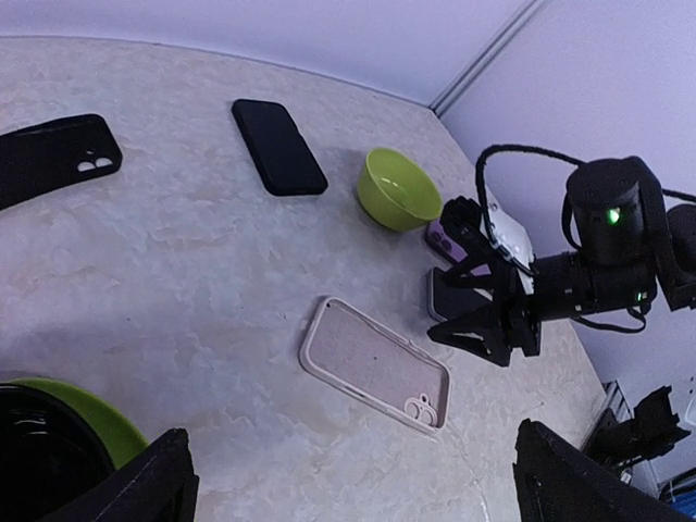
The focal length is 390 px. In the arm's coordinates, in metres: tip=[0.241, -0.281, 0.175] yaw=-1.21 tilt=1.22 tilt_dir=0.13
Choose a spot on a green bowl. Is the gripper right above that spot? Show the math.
Green bowl: at (395, 179)
Where the gripper would land: (210, 488)
Offset right in the image ≈ 0.157 m
Offset up in the image ≈ 0.369 m
Image right, in the arm's axes = (cos(yaw), sin(yaw)) = (cos(-1.21), sin(-1.21)) = (0.353, -0.936)
Image up, in the arm's axes = (-sin(yaw), cos(yaw)) = (0.936, 0.353)
Move = offset right * image right + offset up * image up = 0.157 * (0.353, -0.936) + 0.369 * (0.936, 0.353) = (0.401, -0.017) m
New position = tip + move = (0.241, -0.281) + (0.401, -0.017) = (0.642, -0.298) m
Distance to move = sqrt(0.401^2 + (-0.017)^2) = 0.401 m
Lined up (within 0.02 m)? 0.401 >= 0.02, so no
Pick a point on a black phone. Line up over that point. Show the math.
Black phone: at (286, 163)
Where the gripper would land: (210, 488)
Offset right in the image ≈ 0.016 m
Offset up in the image ≈ 0.320 m
Image right, in the arm's axes = (cos(yaw), sin(yaw)) = (cos(-1.21), sin(-1.21)) = (0.353, -0.936)
Image up, in the arm's axes = (-sin(yaw), cos(yaw)) = (0.936, 0.353)
Move = offset right * image right + offset up * image up = 0.016 * (0.353, -0.936) + 0.320 * (0.936, 0.353) = (0.305, 0.098) m
New position = tip + move = (0.241, -0.281) + (0.305, 0.098) = (0.546, -0.183) m
Distance to move = sqrt(0.305^2 + 0.098^2) = 0.320 m
Already lined up (within 0.02 m)? 0.320 >= 0.02, so no
